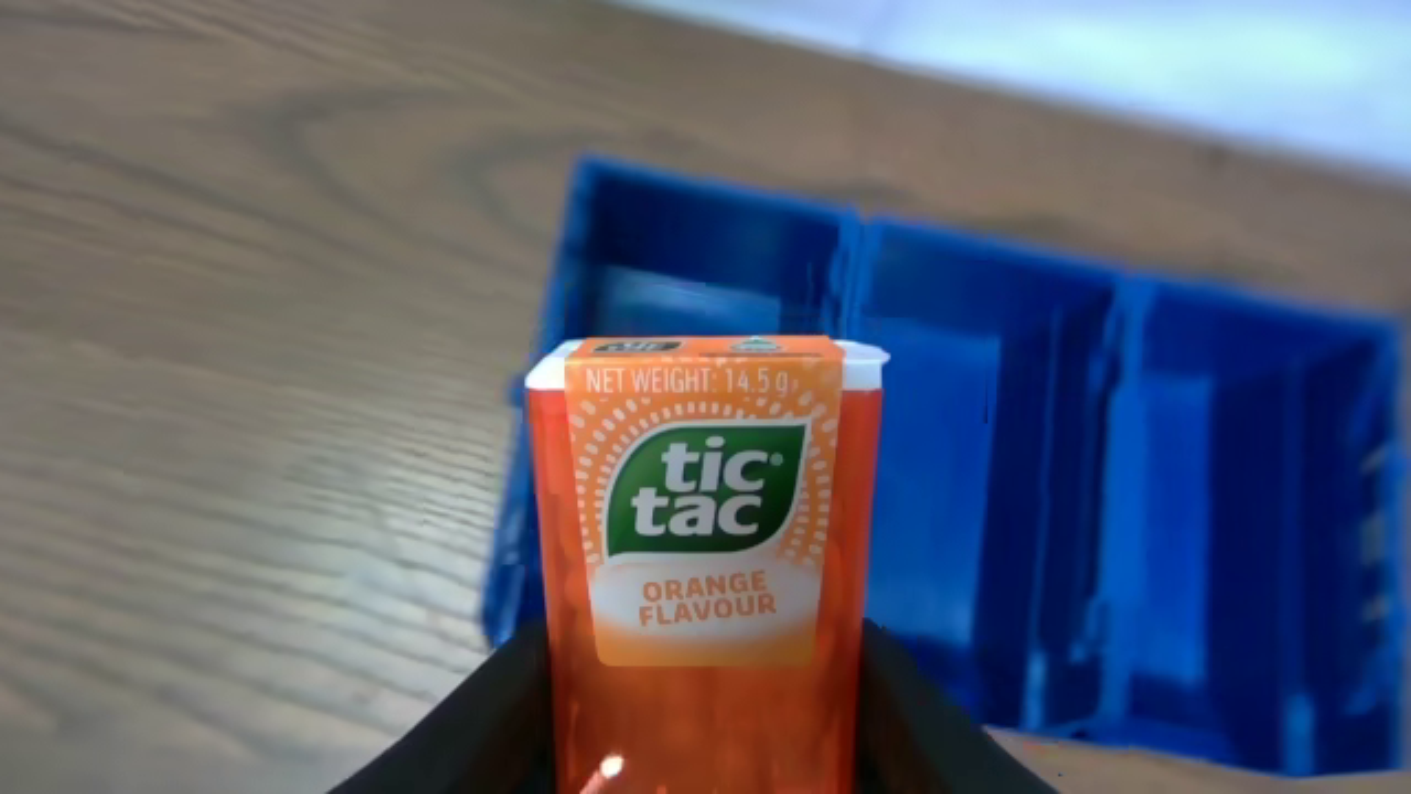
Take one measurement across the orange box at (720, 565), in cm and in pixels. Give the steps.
True span ≈ 3.5 cm
Edge pixels: (545, 565), (865, 565)
Apparent span = 865 - 545 = 320 px
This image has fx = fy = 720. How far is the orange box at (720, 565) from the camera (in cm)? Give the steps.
Distance from the camera = focal length × true span / apparent span = 720 × 3.5 / 320 = 7.9 cm
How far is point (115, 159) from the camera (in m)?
0.303
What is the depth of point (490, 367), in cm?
30.2
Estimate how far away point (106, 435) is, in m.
0.281
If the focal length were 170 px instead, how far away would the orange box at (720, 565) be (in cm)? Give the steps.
Distance from the camera = focal length × true span / apparent span = 170 × 3.5 / 320 = 1.9 cm
